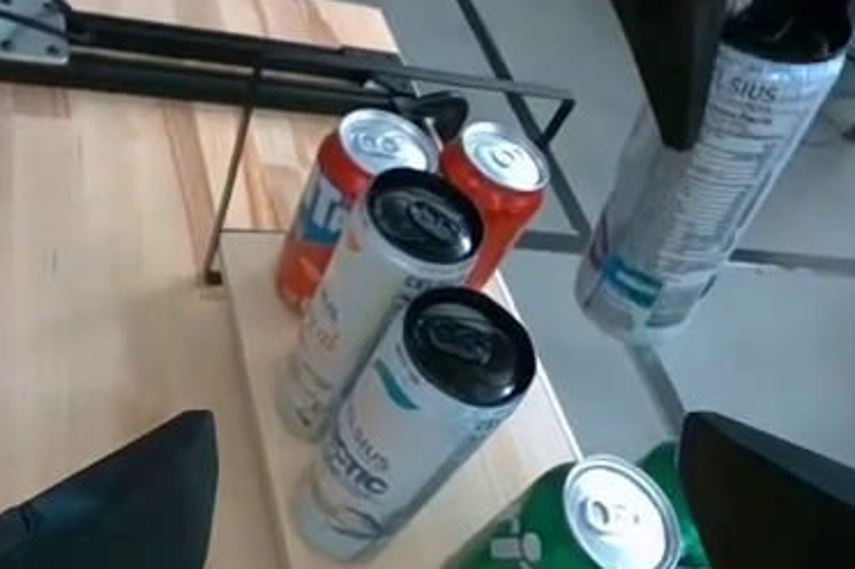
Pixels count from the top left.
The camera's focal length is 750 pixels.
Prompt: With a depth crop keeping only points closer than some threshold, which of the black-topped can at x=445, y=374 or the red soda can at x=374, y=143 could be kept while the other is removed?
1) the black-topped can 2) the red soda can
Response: 1

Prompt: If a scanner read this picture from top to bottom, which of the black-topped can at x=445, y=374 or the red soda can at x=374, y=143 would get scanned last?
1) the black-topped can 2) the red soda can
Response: 1

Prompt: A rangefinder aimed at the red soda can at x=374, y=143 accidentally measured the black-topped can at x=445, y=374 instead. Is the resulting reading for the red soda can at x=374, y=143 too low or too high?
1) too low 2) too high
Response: 1

